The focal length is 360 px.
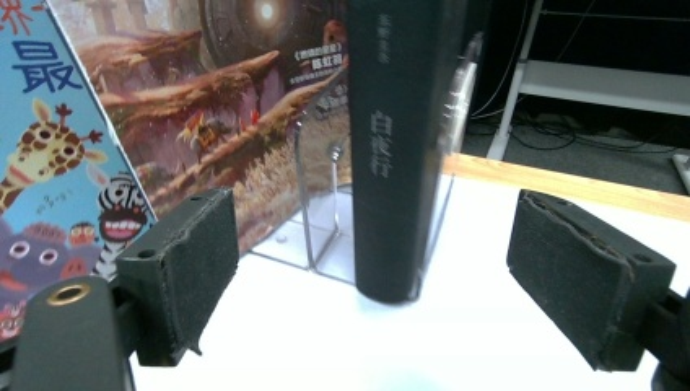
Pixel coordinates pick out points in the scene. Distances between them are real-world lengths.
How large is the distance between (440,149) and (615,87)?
1.728 meters

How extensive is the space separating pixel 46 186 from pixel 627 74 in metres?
1.890

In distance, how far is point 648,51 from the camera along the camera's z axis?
1.425 meters

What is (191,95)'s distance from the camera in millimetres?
212

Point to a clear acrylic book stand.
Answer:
[314, 237]

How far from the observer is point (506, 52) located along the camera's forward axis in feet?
5.223

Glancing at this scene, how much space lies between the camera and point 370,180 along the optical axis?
0.184m

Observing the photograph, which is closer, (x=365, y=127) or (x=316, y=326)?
(x=365, y=127)

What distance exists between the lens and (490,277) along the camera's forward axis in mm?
255

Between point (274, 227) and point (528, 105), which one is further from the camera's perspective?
point (528, 105)

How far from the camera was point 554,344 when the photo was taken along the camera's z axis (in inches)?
8.37

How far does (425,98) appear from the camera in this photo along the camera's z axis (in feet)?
0.498

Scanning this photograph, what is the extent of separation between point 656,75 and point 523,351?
5.763ft

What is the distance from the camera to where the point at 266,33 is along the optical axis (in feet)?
0.789

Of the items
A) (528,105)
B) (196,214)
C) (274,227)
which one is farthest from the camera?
(528,105)

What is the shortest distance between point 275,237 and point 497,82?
1707 mm

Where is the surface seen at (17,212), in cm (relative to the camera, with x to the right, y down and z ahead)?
(-18.9, 1.0, 20.3)

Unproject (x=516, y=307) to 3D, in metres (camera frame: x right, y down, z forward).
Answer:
(0.115, 0.074, 0.234)
